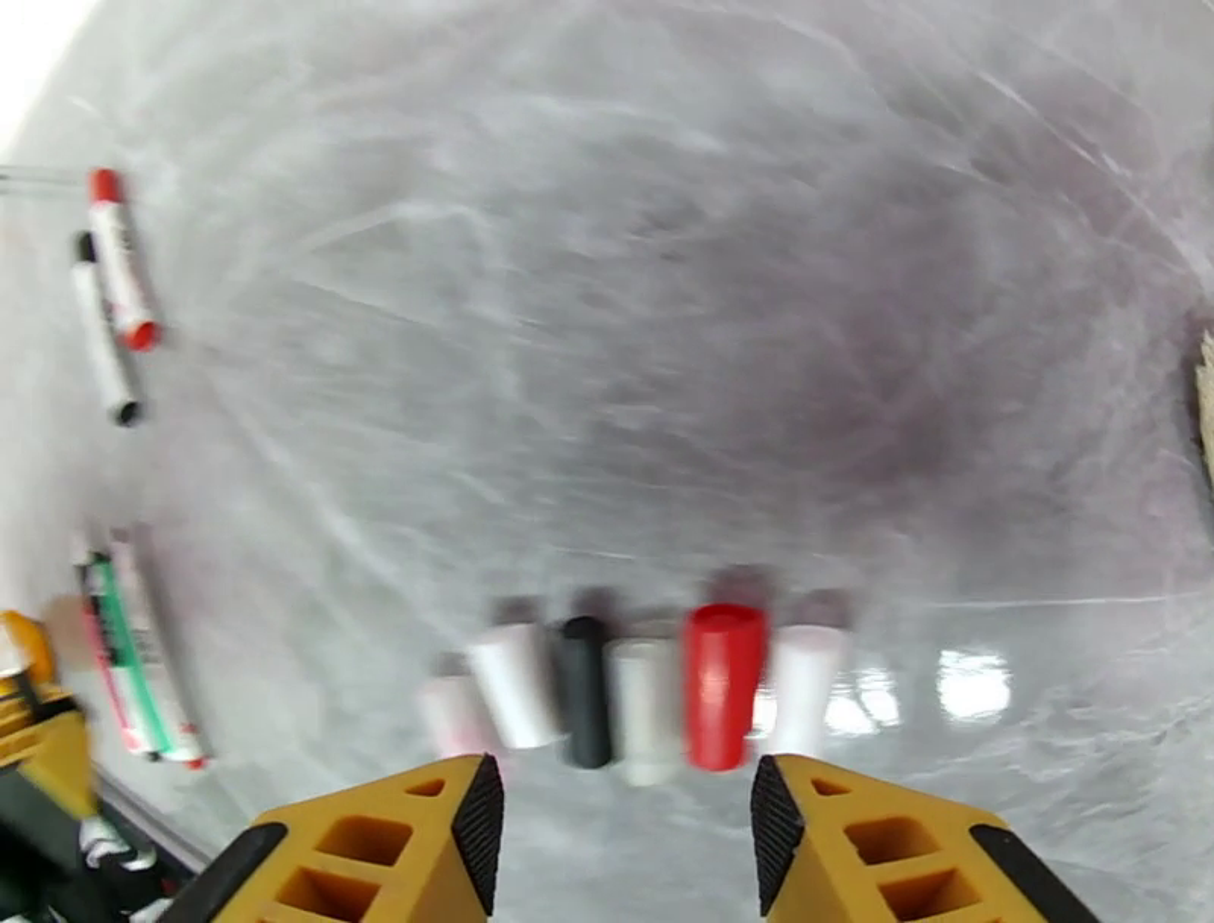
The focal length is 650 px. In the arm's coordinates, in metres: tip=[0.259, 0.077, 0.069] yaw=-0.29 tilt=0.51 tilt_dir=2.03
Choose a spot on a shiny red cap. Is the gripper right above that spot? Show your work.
Shiny red cap: pixel (723, 683)
Where the gripper would land: (713, 669)
Gap right in the image ≈ 0.002 m
Gap up in the image ≈ -0.004 m
Image right, in the arm's axes = (cos(yaw), sin(yaw)) = (cos(-0.29), sin(-0.29)) = (0.958, -0.286)
Image up, in the arm's axes = (-sin(yaw), cos(yaw)) = (0.286, 0.958)
Move = gap right × image right + gap up × image up = 0.002 × (0.958, -0.286) + (-0.004) × (0.286, 0.958) = (0.001, -0.004) m
Goal = tip + move = (0.259, 0.077) + (0.001, -0.004) = (0.260, 0.073) m
Distance to move = √(0.001² + (-0.004)²) = 0.004 m
Lined up (within 0.02 m)? 0.004 < 0.02, so yes
